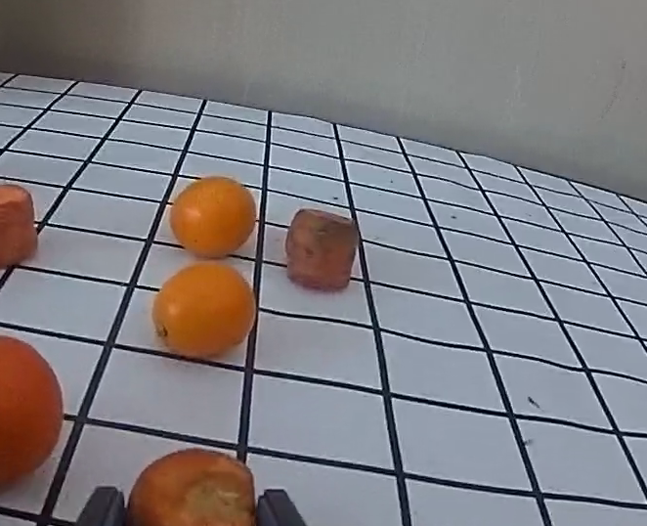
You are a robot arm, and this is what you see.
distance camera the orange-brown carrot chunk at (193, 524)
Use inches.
5.6 inches or so.
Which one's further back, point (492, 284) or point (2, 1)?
It's point (2, 1).
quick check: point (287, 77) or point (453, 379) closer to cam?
Going with point (453, 379).
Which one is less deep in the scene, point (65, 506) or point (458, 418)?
Point (65, 506) sits closer.
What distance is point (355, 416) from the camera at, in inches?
Point (355, 416) sits about 9.0 inches away.
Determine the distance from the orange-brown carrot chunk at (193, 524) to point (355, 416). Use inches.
I'd say 3.7 inches.
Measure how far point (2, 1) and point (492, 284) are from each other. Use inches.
About 16.4 inches.
